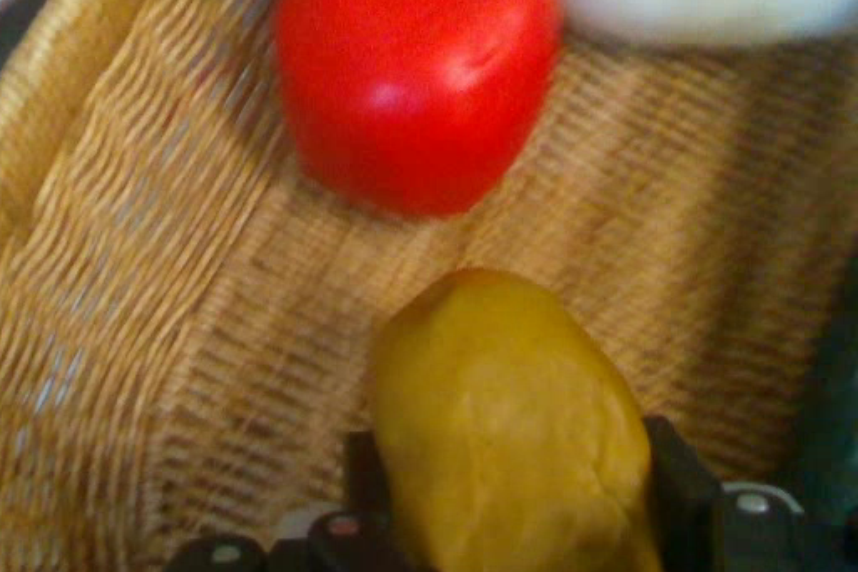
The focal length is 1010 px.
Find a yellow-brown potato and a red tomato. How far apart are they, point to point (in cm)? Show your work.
Yellow-brown potato: pixel (515, 444), depth ≈ 15.8 cm
Red tomato: pixel (413, 52), depth ≈ 22.3 cm
Offset in the image plane ≈ 7.8 cm
Depth offset = 22.3 − 15.8 = 6.5 cm
Total distance = √(offset in the image plane² + depth offset²) = √(7.8² + 6.5²) = 10.2 cm
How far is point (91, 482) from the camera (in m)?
0.256
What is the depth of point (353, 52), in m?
0.225
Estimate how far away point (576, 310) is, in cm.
26.6
